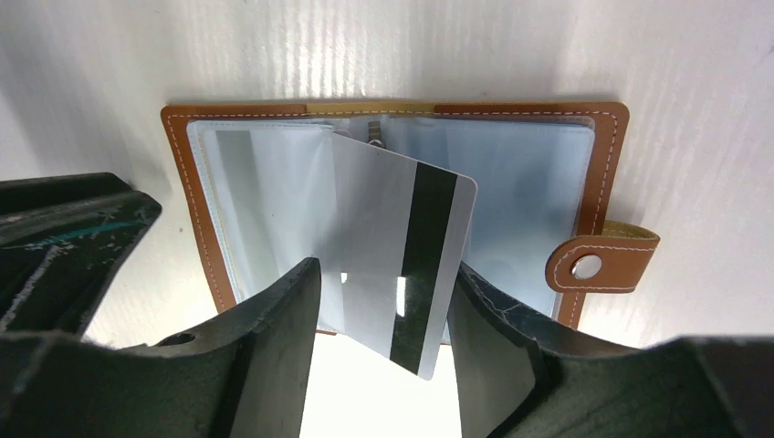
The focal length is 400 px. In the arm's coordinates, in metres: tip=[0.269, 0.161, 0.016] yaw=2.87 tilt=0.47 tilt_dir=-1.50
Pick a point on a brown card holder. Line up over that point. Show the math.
Brown card holder: at (613, 241)
Spot straight below the gripper: (380, 264)
Offset right in the picture: about 0.080 m
Offset up in the picture: about 0.016 m
Picture right, in the arm's axes = (cos(yaw), sin(yaw)) = (cos(2.87), sin(2.87)) = (-0.963, 0.268)
Picture up, in the arm's axes = (-sin(yaw), cos(yaw)) = (-0.268, -0.963)
Move = offset right * picture right + offset up * picture up = 0.080 * (-0.963, 0.268) + 0.016 * (-0.268, -0.963) = (-0.081, 0.006) m
Goal = tip + move = (0.269, 0.161) + (-0.081, 0.006) = (0.188, 0.167) m
Length of the move = sqrt((-0.081)^2 + 0.006^2) = 0.081 m
Already lined up (within 0.02 m)? 0.081 >= 0.02, so no
